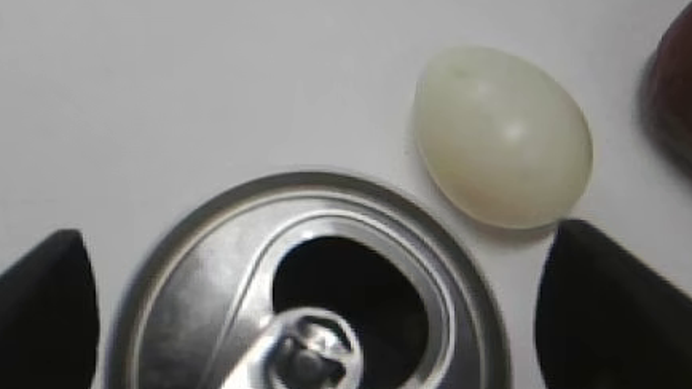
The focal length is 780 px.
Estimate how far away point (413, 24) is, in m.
0.267
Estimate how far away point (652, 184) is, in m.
0.247
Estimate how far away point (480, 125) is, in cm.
21.3
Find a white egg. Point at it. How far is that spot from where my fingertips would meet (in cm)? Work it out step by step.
Where the fingertips would meet: pixel (321, 292), depth ≈ 12.1 cm
White egg: pixel (504, 134), depth ≈ 21.1 cm
Ahead = object depth - fingertip depth = 21.1 - 12.1 = 9.0 cm
Right of the fingertips ≈ 4.9 cm
Down from the fingertips ≈ -2.4 cm
Distance = √(ahead² + right² + down²) = √(9.0² + 4.9² + (-2.4)²) = 10.5 cm
